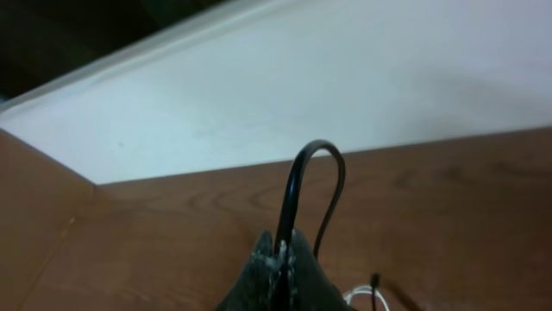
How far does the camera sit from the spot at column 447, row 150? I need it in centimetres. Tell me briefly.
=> Close to 54.6 cm.
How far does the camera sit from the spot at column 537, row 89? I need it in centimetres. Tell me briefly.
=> Close to 43.4 cm.
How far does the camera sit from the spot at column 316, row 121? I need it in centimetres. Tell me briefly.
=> Close to 57.8 cm.
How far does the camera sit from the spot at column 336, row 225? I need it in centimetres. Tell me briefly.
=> Close to 55.1 cm.
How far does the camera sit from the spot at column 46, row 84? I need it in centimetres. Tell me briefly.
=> Close to 70.3 cm.
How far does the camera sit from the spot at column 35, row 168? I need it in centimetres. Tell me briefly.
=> Close to 90.0 cm.
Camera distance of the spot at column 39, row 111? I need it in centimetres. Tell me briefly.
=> It's about 74.0 cm away.
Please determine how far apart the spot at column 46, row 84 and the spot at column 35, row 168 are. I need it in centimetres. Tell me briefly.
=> Somewhere around 35.7 cm.
